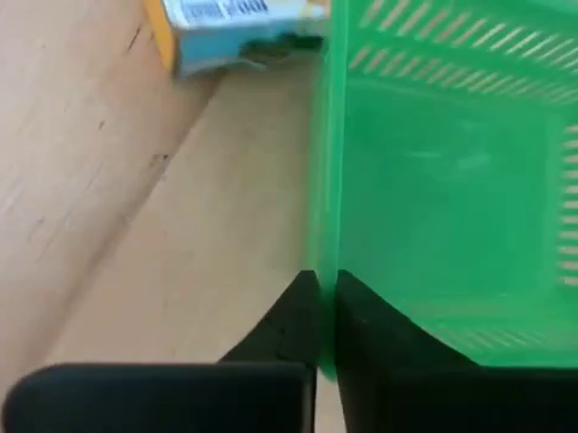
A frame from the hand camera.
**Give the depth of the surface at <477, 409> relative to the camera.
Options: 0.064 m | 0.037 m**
0.037 m

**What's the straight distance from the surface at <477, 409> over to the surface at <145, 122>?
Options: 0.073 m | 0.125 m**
0.125 m

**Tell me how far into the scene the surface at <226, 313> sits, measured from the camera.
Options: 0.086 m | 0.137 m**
0.137 m

